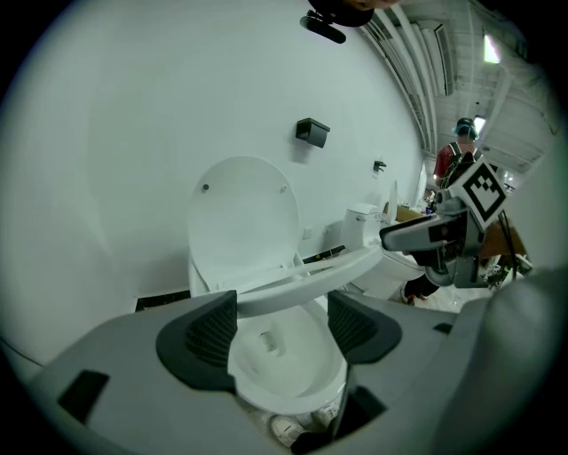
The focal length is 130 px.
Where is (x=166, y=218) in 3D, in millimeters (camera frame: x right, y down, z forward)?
(-540, -37, 511)

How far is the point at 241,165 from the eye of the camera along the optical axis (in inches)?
14.31

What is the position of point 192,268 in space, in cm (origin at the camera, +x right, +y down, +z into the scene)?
(-25.6, 12.2, 33.1)

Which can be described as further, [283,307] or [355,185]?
[355,185]

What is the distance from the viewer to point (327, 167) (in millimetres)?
910

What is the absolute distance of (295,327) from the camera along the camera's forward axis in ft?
1.439

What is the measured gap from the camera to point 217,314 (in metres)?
0.061

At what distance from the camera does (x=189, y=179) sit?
20.21 inches

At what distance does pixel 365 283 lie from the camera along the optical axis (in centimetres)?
96.6

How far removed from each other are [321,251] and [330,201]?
0.519 metres

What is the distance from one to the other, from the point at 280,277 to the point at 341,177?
0.974 metres

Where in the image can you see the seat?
(303, 283)

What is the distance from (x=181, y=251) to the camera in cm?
60.2

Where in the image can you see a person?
(461, 147)

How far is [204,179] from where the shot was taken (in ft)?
1.030

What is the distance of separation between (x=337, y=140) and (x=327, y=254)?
107.0cm

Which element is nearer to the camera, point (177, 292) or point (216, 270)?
point (216, 270)

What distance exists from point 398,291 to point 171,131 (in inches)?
68.16

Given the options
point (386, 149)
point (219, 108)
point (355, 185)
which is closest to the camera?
point (219, 108)
